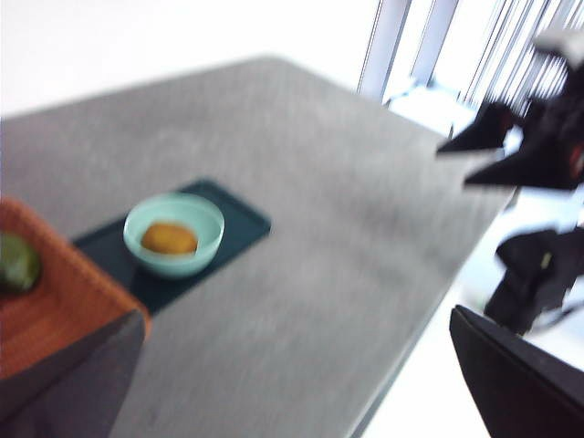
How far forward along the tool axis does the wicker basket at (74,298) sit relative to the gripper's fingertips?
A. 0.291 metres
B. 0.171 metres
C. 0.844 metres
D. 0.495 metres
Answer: A.
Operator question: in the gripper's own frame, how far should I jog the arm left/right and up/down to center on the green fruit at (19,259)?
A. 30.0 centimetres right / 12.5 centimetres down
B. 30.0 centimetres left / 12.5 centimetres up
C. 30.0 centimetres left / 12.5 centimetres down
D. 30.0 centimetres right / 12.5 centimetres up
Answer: C.
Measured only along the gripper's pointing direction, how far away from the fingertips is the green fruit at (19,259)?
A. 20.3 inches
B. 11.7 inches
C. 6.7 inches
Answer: B.
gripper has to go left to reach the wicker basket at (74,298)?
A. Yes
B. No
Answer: A.
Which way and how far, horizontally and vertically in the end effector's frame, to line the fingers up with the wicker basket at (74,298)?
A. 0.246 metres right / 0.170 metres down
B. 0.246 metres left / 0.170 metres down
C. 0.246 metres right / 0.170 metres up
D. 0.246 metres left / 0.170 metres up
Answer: B.
